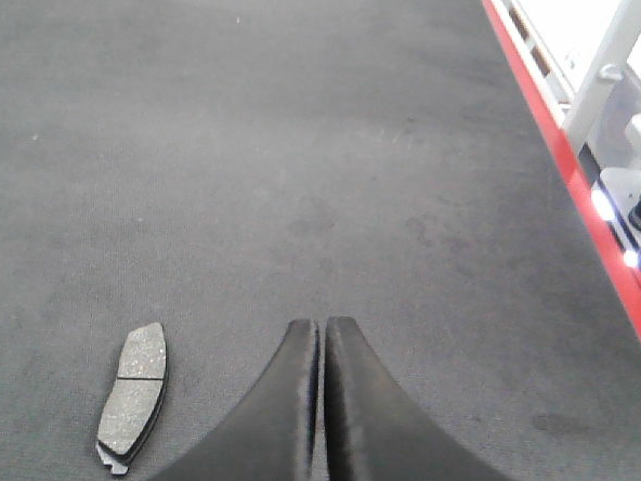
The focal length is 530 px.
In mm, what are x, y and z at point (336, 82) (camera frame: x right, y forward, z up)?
(23, 764, 228)

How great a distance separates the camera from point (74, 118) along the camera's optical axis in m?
0.624

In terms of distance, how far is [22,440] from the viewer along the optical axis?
0.356 metres

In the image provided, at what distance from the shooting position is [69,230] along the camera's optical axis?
1.621 ft

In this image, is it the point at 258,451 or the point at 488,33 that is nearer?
the point at 258,451

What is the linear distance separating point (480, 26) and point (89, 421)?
92.9cm

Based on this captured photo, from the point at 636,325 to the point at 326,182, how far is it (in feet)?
1.080

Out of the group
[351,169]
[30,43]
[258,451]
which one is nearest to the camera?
[258,451]

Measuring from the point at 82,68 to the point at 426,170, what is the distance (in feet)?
1.542

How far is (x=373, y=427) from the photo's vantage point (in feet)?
0.246

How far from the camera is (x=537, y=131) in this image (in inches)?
28.51

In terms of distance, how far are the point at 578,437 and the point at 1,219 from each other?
520 mm

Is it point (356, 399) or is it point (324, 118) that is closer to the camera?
point (356, 399)

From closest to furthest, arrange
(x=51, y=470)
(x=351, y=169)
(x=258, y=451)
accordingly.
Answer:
(x=258, y=451)
(x=51, y=470)
(x=351, y=169)

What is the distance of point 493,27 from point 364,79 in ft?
1.208

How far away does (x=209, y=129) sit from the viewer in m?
0.640

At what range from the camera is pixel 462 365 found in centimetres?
43.7

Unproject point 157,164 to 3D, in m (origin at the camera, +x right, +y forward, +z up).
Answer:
(-0.177, 0.580, 0.083)

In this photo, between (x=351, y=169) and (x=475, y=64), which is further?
(x=475, y=64)

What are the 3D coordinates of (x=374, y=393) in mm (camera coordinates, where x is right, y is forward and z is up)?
(8, 85, -24)

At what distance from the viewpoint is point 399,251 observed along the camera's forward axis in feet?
1.718

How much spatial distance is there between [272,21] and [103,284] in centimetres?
61.1

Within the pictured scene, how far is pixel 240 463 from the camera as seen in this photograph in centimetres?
6.5
